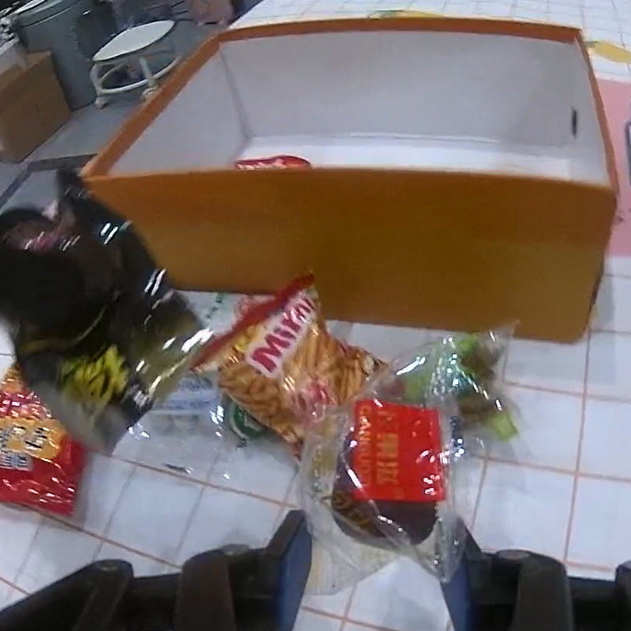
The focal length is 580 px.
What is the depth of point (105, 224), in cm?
16.3
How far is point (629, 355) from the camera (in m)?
0.322
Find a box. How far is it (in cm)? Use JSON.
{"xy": [459, 191], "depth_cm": 25.5}
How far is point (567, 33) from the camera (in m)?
0.349
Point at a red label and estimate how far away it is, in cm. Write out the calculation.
Location: (394, 455)
Endpoints: (351, 450), (440, 450)
Size in the image = 440 - 351 = 89 px
Physical size ≈ 2.0 cm
Depth = focal length * physical size / size in the image = 580 * 2.0 / 89 = 13.0 cm
